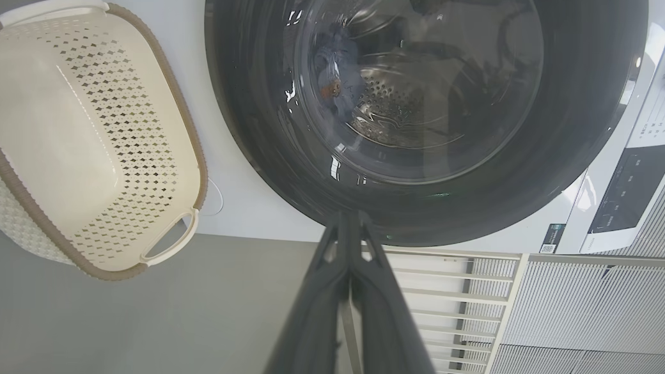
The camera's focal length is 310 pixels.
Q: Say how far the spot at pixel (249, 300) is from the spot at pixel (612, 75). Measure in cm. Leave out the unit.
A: 92.1
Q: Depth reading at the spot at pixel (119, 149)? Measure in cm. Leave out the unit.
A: 47.5
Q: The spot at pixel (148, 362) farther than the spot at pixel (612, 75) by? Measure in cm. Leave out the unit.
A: 29.2
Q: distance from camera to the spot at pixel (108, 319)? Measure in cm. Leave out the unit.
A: 49.3
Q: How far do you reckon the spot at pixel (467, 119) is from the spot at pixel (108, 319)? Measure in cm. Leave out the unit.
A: 58.9
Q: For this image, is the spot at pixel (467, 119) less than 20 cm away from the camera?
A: No.
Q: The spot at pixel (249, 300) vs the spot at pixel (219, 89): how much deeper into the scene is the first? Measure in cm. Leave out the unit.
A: 53.1
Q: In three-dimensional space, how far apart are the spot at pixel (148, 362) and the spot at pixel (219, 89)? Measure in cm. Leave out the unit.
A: 49.5
